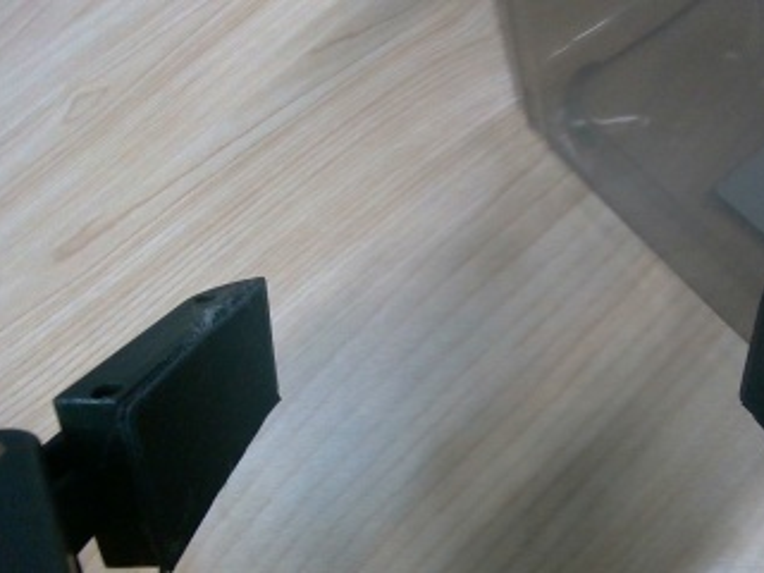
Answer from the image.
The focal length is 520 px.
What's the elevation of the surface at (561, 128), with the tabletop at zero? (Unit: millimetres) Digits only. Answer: 0
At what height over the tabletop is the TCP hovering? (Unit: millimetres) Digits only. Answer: 32
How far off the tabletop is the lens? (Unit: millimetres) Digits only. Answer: 140
